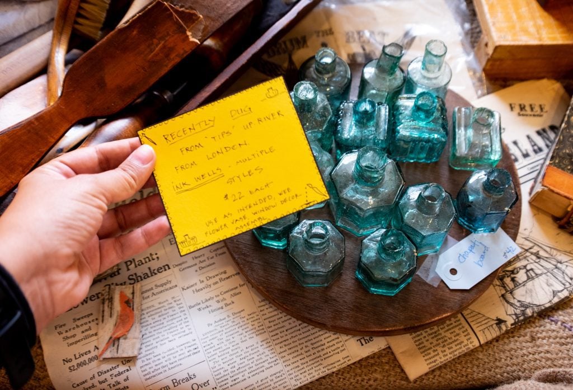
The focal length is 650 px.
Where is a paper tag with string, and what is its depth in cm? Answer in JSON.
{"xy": [475, 259], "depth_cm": 65.2}
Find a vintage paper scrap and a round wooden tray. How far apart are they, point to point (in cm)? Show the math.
Vintage paper scrap: pixel (117, 323), depth ≈ 67.2 cm
Round wooden tray: pixel (347, 288), depth ≈ 63.4 cm
Difference in the image plane ≈ 23.9 cm
Depth difference = 67.2 - 63.4 = 3.8 cm
Distance = √(difference in the image plane² + depth difference²) = √(23.9² + 3.8²) = 24.2 cm
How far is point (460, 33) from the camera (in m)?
0.854
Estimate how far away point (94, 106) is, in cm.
64.3
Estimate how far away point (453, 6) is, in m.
0.871
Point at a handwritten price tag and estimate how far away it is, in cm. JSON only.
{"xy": [233, 166], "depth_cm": 56.4}
